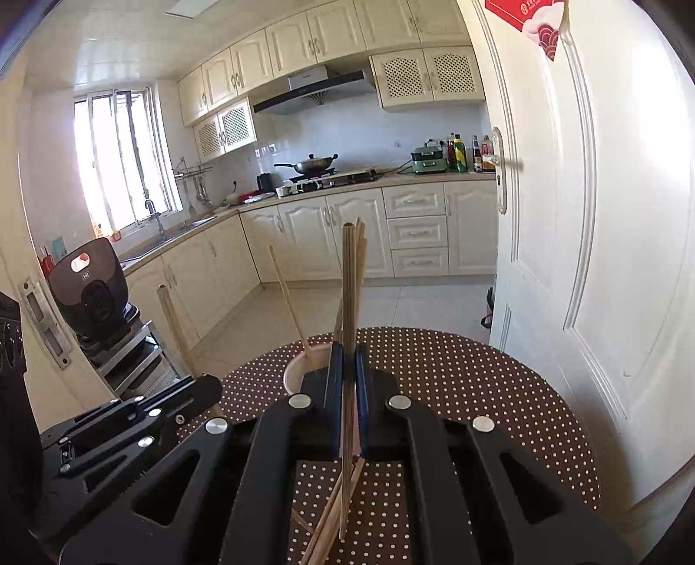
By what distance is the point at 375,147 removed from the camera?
6.421 ft

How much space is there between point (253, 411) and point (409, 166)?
6.607 ft

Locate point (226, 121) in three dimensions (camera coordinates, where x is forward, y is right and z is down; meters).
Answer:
(1.885, -1.069, -1.437)

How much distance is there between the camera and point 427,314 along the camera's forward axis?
157.6cm

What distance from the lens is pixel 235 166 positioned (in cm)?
237.0

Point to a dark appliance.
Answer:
(93, 290)

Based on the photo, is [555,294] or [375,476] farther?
[555,294]

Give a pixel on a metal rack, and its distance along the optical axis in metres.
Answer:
(125,360), 0.643 metres

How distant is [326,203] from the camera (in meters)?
1.778

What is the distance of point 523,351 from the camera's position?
593 mm

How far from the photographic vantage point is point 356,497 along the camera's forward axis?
0.672ft

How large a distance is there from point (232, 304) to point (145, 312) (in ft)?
2.575

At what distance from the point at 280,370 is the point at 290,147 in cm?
223.2

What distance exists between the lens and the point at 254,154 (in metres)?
2.256

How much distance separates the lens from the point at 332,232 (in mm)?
1872

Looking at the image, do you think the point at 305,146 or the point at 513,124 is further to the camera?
the point at 305,146

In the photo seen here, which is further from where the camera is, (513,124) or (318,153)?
(318,153)

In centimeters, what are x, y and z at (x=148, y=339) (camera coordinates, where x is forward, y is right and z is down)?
(79.3, -75.1, 21.2)

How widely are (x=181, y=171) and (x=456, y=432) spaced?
8.748 ft
